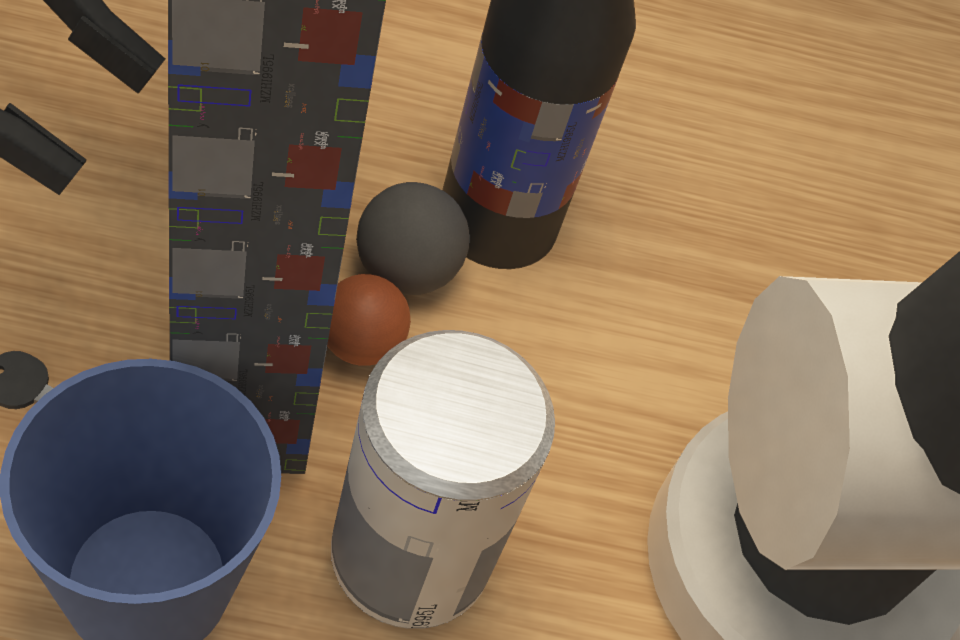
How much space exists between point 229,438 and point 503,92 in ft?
0.595

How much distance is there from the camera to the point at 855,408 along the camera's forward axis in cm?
42.2

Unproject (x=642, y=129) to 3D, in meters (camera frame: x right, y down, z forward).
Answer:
(0.086, -0.100, 0.714)

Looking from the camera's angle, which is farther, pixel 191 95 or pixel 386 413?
pixel 386 413

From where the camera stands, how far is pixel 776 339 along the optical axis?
0.477 meters

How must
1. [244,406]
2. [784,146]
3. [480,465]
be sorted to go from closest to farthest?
[480,465]
[244,406]
[784,146]

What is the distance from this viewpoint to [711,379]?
0.632m

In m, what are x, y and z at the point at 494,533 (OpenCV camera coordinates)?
(0.005, 0.075, 0.474)

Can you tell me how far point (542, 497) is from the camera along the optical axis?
0.580m

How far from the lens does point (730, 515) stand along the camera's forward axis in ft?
1.810

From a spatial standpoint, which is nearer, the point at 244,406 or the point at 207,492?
the point at 244,406

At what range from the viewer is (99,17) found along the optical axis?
528mm

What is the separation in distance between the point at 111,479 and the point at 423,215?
0.173 metres

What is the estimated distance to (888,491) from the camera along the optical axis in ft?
1.404

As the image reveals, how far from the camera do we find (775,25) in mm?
780

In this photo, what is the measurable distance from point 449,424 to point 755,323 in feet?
0.409

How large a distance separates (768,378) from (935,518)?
0.077 meters

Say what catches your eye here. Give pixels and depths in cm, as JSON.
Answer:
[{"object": "can", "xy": [438, 475], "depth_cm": 43.9}]
